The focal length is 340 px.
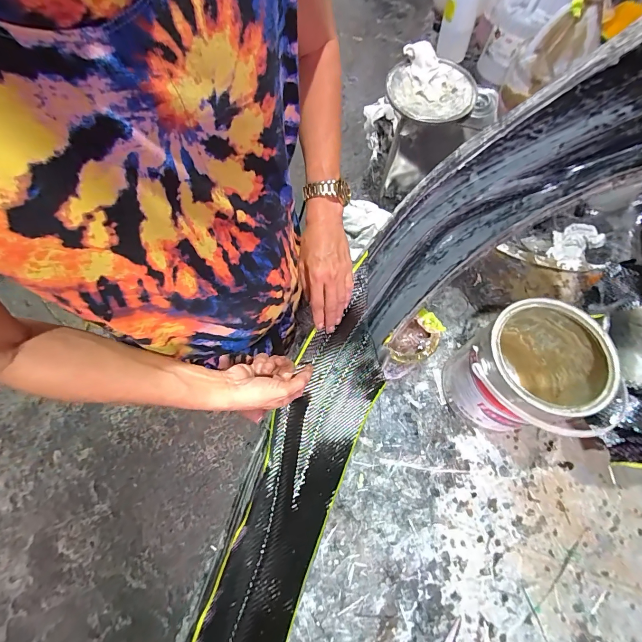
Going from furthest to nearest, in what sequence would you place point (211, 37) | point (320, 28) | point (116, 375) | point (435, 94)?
point (435, 94)
point (320, 28)
point (116, 375)
point (211, 37)

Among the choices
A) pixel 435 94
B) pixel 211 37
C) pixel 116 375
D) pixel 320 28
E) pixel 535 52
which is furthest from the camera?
pixel 535 52

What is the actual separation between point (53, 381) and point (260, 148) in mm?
297

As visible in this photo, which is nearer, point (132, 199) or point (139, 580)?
point (132, 199)

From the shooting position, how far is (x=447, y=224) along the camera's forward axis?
49.2cm

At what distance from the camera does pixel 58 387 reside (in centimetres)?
32.4

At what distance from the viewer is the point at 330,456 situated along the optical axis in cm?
49.9

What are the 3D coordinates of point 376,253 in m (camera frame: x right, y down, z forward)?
(0.088, -0.106, 0.527)

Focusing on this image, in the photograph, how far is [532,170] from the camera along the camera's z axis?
441 mm

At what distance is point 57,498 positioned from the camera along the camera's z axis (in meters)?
1.268

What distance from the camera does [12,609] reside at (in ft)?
3.839

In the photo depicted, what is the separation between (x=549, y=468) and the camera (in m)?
0.580

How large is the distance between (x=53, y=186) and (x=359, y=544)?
1.932ft

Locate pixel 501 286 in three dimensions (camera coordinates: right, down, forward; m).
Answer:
(0.386, -0.075, 0.719)

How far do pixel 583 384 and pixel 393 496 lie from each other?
34.6 cm

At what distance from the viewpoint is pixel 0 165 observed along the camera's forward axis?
0.173 metres

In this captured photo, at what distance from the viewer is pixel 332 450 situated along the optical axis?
19.67 inches

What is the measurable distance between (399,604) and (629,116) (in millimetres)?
715

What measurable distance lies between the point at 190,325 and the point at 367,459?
38.6cm

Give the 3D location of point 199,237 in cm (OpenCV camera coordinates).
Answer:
(-10.9, -7.5, 30.0)

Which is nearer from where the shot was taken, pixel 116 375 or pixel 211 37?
pixel 211 37

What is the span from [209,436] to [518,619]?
1.104 meters

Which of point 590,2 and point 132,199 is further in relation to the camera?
point 590,2
